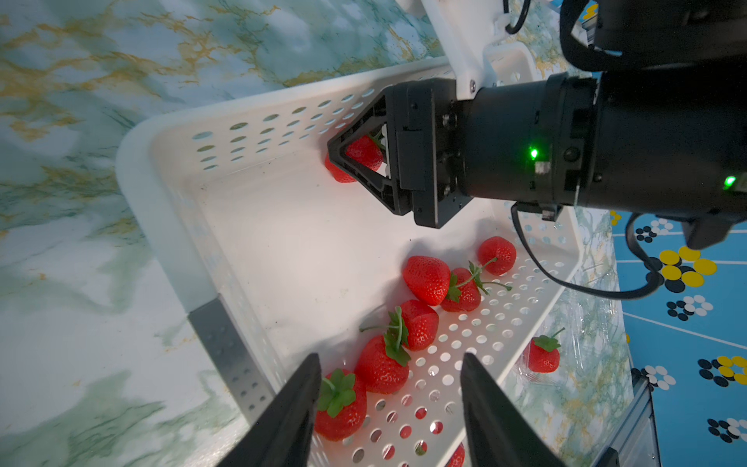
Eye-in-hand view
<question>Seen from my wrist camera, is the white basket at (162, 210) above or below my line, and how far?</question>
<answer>Moving 49 millimetres up aligns it.</answer>
